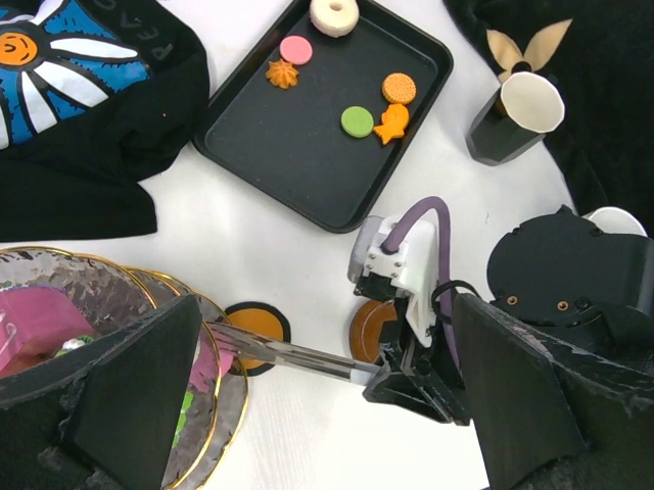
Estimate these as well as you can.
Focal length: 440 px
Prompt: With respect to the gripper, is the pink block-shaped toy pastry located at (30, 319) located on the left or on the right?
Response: left

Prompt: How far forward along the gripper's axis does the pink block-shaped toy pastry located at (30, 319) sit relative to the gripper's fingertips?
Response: about 3.0 cm

